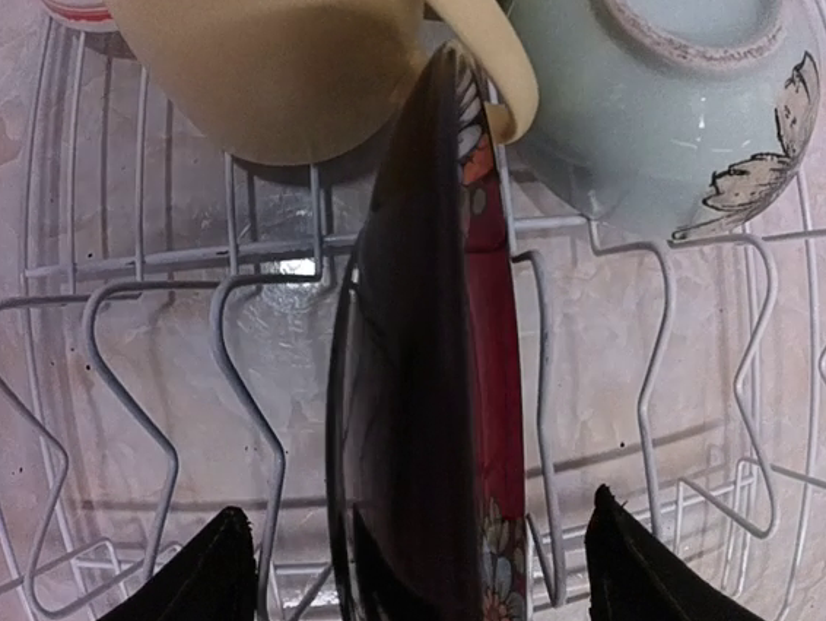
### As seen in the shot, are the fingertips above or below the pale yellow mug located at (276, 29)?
Below

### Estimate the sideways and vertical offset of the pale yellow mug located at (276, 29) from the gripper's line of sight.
Left 0.027 metres and up 0.090 metres

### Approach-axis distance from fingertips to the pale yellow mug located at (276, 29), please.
0.038 metres

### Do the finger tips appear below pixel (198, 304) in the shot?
Yes

